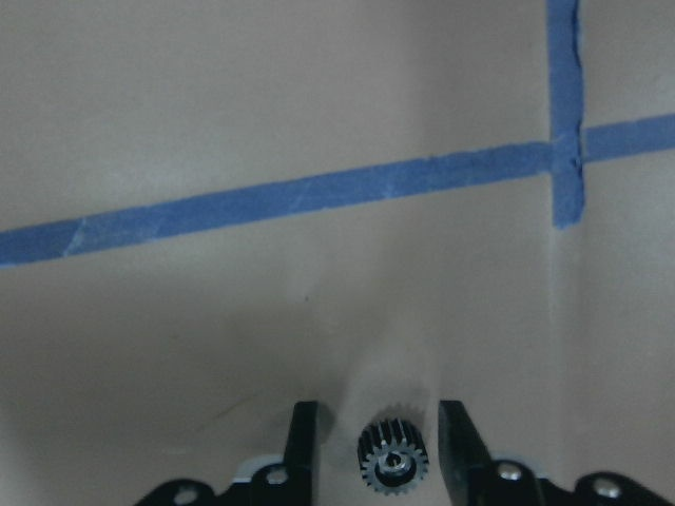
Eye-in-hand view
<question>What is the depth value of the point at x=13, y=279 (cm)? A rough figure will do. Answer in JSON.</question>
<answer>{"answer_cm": 14}</answer>
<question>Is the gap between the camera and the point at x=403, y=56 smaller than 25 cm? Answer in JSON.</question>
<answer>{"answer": true}</answer>
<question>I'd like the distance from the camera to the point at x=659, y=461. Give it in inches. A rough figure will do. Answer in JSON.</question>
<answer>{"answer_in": 7}</answer>
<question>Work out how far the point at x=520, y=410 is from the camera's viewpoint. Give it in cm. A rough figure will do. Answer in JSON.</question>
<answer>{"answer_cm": 16}</answer>
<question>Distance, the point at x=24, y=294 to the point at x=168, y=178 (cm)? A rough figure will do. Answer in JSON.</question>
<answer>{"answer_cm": 5}</answer>
